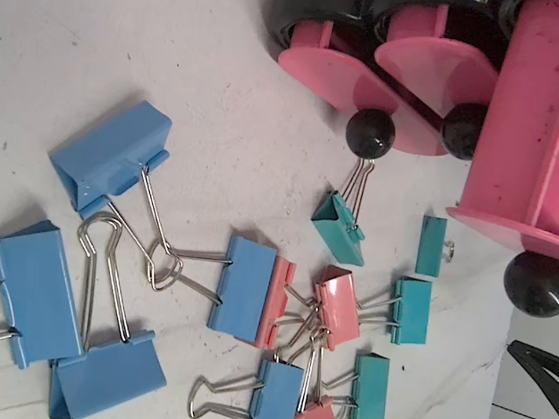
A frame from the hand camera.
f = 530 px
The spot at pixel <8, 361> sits 20 centimetres from the camera.
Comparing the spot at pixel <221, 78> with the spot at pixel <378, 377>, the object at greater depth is the spot at pixel <378, 377>.
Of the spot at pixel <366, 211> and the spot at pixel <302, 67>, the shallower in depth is the spot at pixel <302, 67>.
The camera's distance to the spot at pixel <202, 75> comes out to 27 centimetres.
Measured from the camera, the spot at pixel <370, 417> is 44 centimetres away.
